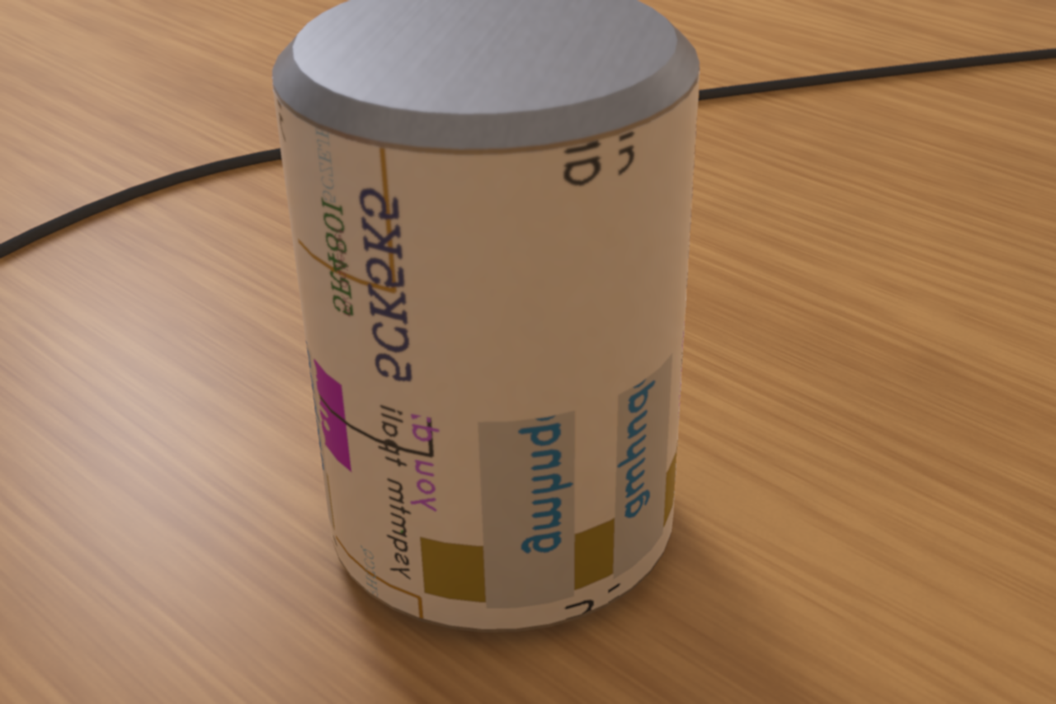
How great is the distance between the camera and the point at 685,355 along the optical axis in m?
0.342

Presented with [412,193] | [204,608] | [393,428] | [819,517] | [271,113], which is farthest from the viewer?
[271,113]

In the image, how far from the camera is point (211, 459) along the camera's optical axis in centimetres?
30.9

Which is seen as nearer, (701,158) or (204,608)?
(204,608)

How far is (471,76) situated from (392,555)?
0.094 metres

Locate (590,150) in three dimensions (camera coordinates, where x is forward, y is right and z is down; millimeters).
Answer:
(204, 10, -31)

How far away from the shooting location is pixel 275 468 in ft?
1.002

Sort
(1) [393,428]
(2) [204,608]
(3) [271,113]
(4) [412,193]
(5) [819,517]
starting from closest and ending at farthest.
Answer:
(4) [412,193] → (1) [393,428] → (2) [204,608] → (5) [819,517] → (3) [271,113]

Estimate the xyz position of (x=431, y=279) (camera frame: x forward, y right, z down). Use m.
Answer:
(0.213, -0.016, -0.012)

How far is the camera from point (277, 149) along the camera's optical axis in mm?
443

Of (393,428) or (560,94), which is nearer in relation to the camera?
(560,94)

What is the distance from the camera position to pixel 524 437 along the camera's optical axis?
23.0cm

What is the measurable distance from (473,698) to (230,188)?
0.233 m

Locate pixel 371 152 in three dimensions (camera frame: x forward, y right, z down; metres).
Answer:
(0.204, -0.024, -0.031)

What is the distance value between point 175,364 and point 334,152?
0.496 ft

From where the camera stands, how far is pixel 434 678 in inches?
9.89

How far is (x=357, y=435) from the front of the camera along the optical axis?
241mm

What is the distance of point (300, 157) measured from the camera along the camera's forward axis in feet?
0.711

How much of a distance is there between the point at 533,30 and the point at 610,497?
8.6 cm

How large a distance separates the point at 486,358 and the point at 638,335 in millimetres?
28

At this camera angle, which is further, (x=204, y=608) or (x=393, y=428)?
(x=204, y=608)

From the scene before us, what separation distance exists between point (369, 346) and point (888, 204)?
23.6 cm

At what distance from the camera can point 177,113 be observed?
1.574 ft
